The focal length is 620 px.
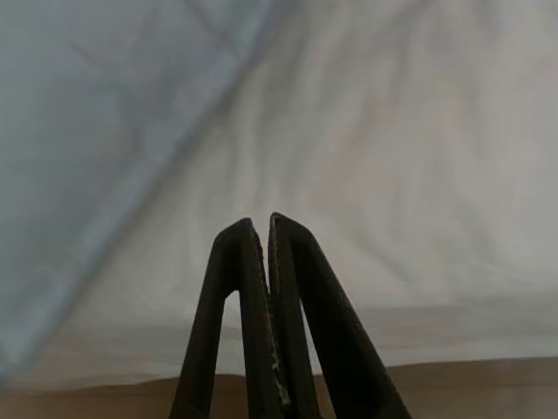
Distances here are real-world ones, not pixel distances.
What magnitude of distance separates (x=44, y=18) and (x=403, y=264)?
24.4 centimetres

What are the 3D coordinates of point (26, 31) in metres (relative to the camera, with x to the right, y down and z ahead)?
(-0.126, -0.089, 0.301)

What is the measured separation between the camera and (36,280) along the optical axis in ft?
1.03

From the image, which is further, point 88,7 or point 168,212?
point 168,212

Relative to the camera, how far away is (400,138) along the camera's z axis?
0.39m

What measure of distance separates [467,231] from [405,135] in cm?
6.8

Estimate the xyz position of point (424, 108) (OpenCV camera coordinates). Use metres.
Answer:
(0.085, -0.060, 0.384)

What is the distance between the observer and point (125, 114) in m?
0.31

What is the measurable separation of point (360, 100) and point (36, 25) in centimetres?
19.7

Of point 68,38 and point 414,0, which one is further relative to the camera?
point 414,0

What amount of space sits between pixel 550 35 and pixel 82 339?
0.38 metres

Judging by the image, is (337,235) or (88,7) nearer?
(88,7)

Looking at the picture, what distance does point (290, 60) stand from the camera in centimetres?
41.8

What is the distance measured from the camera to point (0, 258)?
0.31 meters

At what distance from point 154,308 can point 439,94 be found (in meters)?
0.24

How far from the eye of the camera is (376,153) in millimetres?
390

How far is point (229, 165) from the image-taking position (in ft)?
1.38

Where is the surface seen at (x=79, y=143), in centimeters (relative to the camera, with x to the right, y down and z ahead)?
(-10.2, -3.4, 30.7)

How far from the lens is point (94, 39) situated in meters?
0.30

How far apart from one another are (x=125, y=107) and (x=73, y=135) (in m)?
0.03

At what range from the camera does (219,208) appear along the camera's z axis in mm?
419
